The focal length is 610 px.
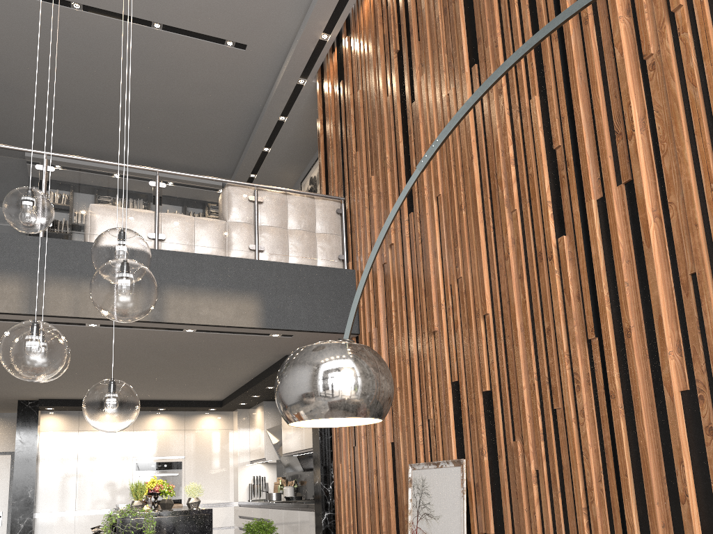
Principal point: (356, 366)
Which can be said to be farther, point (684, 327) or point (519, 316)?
point (519, 316)

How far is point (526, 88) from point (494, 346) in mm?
1467

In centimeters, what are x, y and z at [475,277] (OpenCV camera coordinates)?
(74, -55, 379)

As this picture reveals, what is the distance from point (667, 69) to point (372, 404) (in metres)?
2.11

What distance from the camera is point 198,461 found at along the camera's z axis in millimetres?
9273

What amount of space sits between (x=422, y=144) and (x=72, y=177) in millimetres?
2740

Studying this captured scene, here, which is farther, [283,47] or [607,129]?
[283,47]

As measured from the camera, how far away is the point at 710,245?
2.38m

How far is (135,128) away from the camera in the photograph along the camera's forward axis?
25.8 ft

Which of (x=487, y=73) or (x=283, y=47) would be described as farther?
(x=283, y=47)

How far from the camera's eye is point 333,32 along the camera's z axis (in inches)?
238

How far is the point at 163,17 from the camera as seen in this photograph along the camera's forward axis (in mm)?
6025

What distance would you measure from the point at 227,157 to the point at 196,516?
202 inches

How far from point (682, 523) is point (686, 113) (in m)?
1.67

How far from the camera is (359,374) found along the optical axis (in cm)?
150

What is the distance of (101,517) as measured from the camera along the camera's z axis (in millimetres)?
8596

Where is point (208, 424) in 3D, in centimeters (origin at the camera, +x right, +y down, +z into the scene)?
(-229, 91, 944)

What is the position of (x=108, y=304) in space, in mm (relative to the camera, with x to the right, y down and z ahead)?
(-885, -221, 2173)

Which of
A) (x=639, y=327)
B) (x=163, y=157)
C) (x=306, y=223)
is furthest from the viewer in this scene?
(x=163, y=157)

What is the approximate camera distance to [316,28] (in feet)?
19.6

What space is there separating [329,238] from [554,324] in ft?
9.54

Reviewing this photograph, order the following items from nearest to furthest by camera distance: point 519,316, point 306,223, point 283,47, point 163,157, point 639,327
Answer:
point 639,327
point 519,316
point 306,223
point 283,47
point 163,157

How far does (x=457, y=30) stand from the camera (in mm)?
4123
